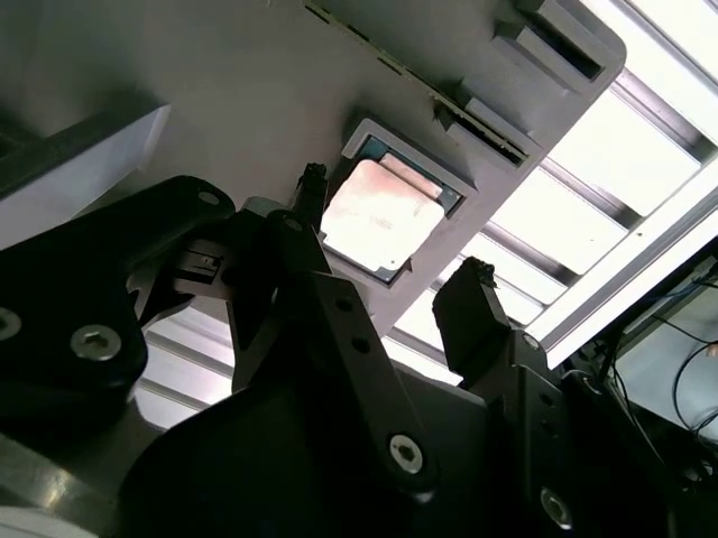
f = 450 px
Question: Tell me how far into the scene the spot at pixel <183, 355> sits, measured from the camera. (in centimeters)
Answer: 26.6

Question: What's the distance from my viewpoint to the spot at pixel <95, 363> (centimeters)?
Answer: 6.0

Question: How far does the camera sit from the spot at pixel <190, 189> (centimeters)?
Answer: 10.5

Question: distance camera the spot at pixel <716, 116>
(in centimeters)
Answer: 18.4

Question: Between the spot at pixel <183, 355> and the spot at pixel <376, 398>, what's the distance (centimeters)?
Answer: 22.6

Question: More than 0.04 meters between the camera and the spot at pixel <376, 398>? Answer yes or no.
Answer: yes

